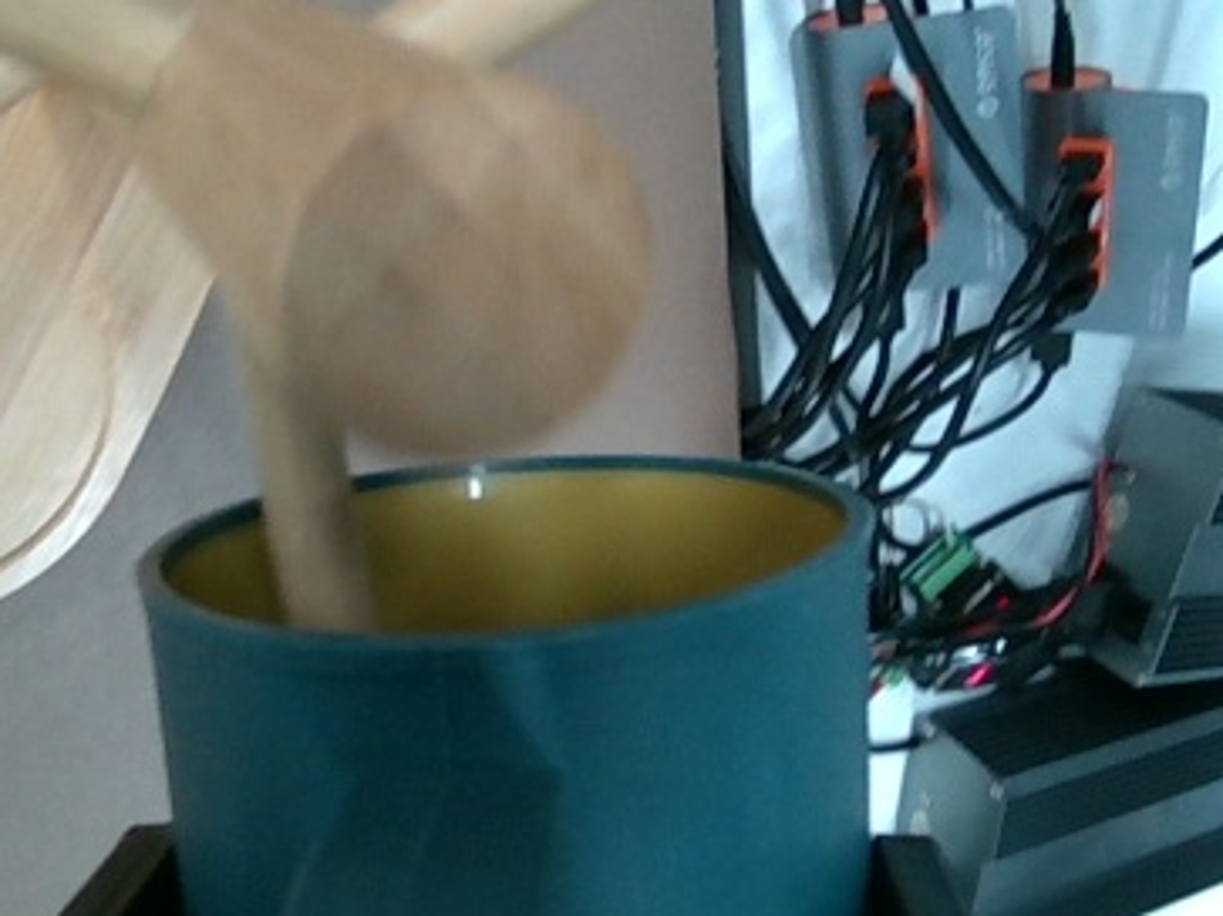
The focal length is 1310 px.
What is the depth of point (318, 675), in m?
0.113
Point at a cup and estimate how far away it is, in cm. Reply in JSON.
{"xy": [523, 843], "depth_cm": 10.4}
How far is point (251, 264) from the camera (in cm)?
8.2
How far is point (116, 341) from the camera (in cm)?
34.6
